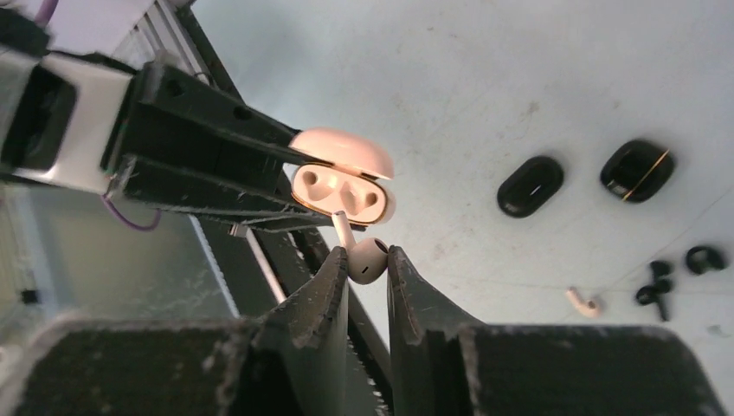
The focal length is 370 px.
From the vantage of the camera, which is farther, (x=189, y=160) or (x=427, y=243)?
(x=427, y=243)

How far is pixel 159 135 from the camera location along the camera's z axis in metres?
0.183

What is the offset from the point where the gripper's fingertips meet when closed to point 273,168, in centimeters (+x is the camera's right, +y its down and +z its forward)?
(-5.9, -4.3, 8.2)

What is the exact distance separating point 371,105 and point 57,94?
1.063 ft

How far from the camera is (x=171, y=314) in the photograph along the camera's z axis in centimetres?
52.7

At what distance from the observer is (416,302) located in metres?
0.089

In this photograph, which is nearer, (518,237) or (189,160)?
(189,160)

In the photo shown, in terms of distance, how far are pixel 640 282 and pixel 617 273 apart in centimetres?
1.7

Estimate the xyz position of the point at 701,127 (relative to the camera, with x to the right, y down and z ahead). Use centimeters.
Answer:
(27.9, -6.8, 31.0)

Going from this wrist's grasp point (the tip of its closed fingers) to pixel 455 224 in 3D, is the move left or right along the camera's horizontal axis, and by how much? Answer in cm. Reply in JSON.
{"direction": "right", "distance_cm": 8.9}

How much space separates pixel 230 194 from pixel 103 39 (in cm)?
67.4

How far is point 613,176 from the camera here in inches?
12.50

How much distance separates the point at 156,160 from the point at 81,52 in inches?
26.12

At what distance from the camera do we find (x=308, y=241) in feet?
1.526

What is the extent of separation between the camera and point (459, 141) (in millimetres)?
394

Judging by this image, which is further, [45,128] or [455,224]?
[455,224]

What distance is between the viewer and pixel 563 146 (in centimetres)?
35.2

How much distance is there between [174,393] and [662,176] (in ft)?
1.224

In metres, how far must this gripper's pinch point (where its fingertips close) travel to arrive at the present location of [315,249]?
0.319

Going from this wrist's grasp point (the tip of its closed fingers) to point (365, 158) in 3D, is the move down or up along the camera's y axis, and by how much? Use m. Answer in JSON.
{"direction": "up", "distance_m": 0.040}

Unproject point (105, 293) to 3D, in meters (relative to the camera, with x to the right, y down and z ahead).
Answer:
(-0.428, 0.137, 0.596)

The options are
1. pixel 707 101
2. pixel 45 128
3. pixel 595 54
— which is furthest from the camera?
pixel 595 54

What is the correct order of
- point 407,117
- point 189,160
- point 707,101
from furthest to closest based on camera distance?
point 407,117, point 707,101, point 189,160

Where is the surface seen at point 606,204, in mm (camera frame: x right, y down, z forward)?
(212, -4, 332)

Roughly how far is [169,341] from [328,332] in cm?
3.8

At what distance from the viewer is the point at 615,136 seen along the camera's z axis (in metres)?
0.336

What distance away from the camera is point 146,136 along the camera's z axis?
179 mm
